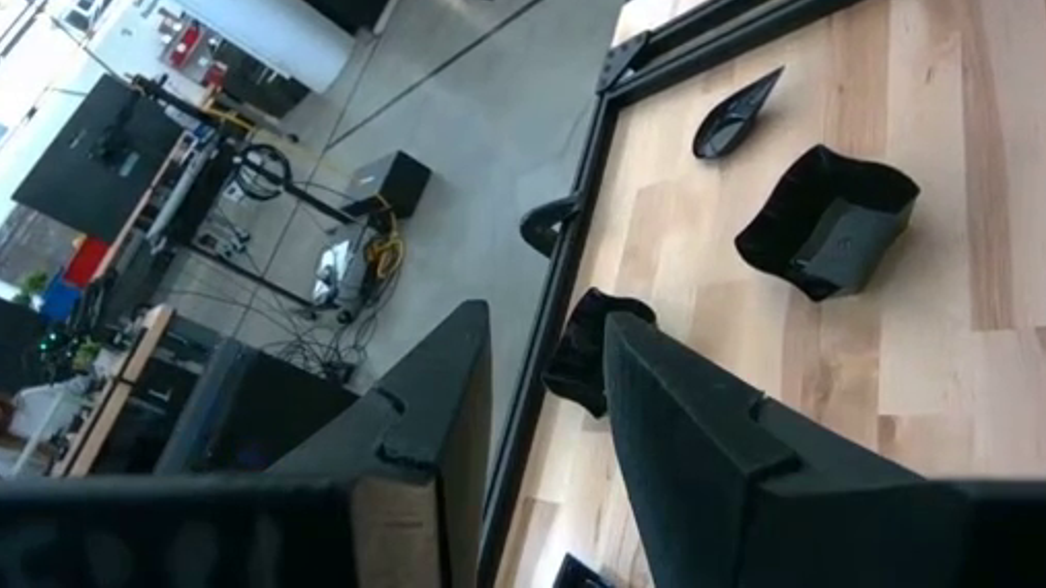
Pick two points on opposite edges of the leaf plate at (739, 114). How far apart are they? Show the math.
Real size ≈ 8.7 cm
Edge pixels: (699, 158), (772, 71)
Size in the image = √((772 − 699)² + (158 − 71)²) = 114 px
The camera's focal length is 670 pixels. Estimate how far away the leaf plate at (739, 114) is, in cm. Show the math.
Depth = focal length × real size ÷ size in the image = 670 × 8.7 ÷ 114 = 51.1 cm
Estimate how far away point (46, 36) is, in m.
4.478
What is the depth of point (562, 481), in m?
0.503
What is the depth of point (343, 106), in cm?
546.1
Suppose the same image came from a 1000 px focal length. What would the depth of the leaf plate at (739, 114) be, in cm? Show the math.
Depth = focal length × real size ÷ size in the image = 1000 × 8.7 ÷ 114 = 76.3 cm
